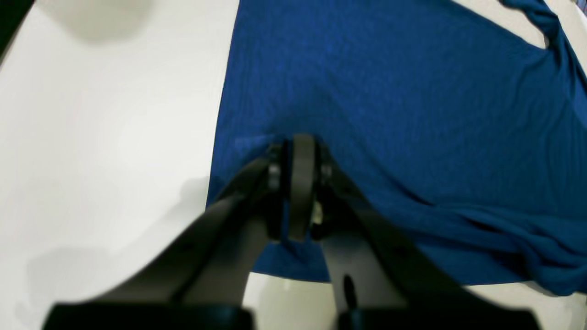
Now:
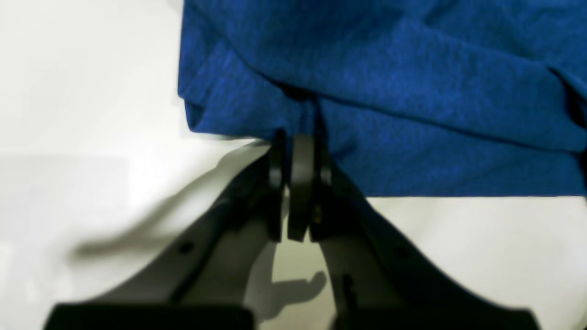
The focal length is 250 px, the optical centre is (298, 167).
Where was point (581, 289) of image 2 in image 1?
out of view
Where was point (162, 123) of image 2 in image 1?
hidden
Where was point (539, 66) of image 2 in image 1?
[438, 206]
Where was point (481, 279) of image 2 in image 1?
out of view
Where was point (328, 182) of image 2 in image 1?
on the gripper
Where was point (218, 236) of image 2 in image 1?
on the gripper
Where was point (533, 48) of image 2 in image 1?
[432, 194]
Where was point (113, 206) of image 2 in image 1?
out of view
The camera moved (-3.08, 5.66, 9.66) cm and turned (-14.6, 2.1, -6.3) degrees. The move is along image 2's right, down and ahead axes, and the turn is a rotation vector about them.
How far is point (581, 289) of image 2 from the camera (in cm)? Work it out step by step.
Match in image 1: out of view, so can't triangulate
Estimated depth: about 23.1 cm
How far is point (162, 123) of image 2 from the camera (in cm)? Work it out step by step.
Match in image 1: hidden, so can't triangulate
Estimated depth: about 11.2 cm
